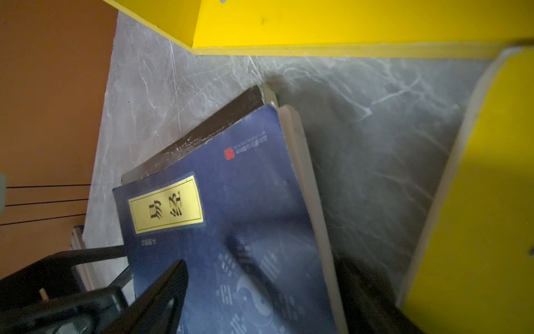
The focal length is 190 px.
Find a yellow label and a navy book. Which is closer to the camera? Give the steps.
Yellow label: at (167, 208), depth: about 14.1 cm
Navy book: at (227, 211), depth: about 10.6 cm
Depths: 10.6 < 14.1
Answer: navy book
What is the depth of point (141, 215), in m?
0.162
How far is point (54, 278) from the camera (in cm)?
15.7
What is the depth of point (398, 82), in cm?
8.7
